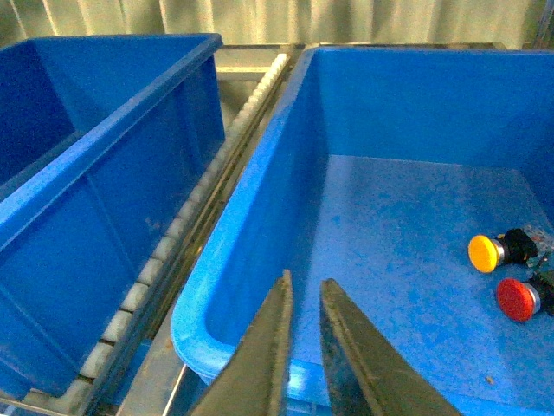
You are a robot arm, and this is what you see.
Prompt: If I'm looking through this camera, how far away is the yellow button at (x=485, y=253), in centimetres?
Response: 35.8 cm

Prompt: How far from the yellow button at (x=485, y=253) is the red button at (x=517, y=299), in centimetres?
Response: 5.8 cm

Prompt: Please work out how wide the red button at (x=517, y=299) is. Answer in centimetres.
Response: 3.1 cm

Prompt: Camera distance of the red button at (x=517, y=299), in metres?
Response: 0.314 m

